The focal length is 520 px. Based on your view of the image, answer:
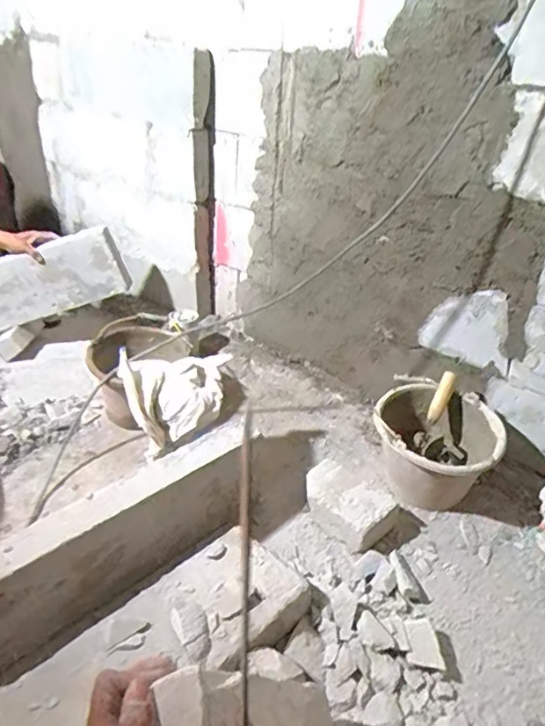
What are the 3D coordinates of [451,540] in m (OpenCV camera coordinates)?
(0.388, 0.386, 1.126)

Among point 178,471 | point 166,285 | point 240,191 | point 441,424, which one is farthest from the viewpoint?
point 166,285

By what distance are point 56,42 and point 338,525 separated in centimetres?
179.8

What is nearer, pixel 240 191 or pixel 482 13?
pixel 482 13

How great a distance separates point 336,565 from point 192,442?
0.381m

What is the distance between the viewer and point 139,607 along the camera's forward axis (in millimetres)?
851

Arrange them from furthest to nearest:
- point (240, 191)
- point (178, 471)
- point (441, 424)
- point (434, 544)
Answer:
1. point (240, 191)
2. point (441, 424)
3. point (434, 544)
4. point (178, 471)

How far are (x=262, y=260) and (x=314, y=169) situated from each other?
31.9 cm

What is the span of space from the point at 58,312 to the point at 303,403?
79.7 cm

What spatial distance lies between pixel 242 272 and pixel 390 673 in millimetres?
1178

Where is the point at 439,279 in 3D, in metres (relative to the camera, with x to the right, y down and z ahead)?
(0.397, -0.200, 1.238)

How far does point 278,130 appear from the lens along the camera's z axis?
1.369 metres

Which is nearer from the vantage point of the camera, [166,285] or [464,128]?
[464,128]

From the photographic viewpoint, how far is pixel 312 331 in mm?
1563

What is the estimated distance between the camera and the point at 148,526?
3.181 feet

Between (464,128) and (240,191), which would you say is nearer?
(464,128)

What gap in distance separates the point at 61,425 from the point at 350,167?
0.983 metres

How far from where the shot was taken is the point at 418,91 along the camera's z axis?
3.645ft

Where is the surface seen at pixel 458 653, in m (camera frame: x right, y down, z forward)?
(0.327, 0.510, 0.913)

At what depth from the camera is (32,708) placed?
0.737 meters

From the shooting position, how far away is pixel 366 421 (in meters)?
1.424

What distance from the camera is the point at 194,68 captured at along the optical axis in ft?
4.534

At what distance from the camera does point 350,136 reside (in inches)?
49.49
